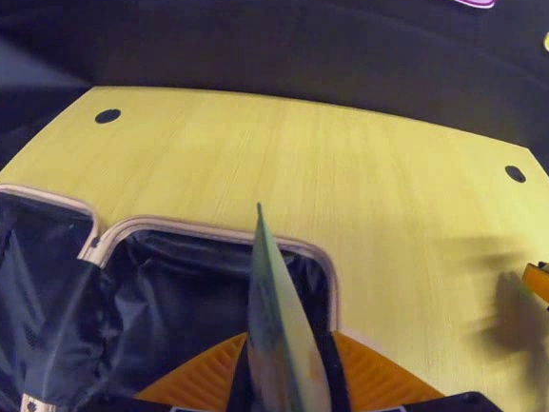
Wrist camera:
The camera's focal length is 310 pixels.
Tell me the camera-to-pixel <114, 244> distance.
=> 27.6 centimeters
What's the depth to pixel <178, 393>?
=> 7.7 centimeters
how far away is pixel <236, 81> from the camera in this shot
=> 51.8 centimeters
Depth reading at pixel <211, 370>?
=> 9.6 centimeters
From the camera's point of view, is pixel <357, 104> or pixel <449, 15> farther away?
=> pixel <357, 104>
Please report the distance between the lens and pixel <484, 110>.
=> 47.2 centimeters
